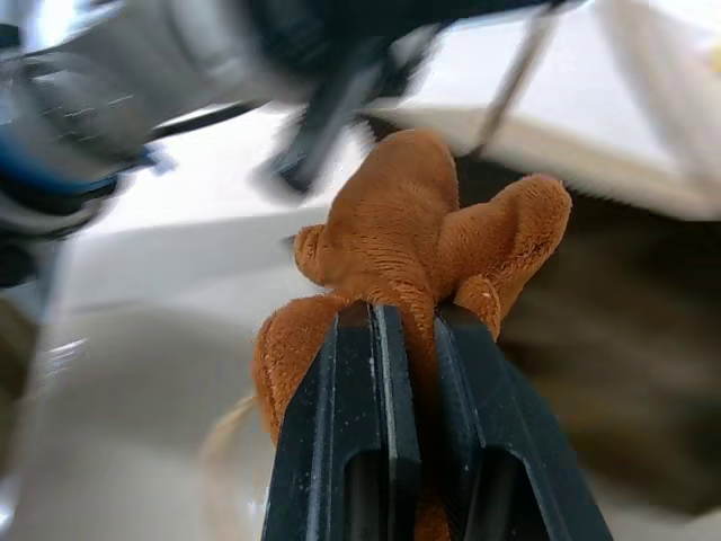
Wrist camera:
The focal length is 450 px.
The scene depth at the orange-brown plush animal at (418, 242) is 4.1 inches.
Of pixel (105, 106) and pixel (34, 381), the one farther from the camera is pixel (34, 381).
Between pixel (451, 183) and pixel (326, 301), the object deeper in the scene is pixel (451, 183).
From the lens, pixel (424, 201) is about 4.5 inches away.
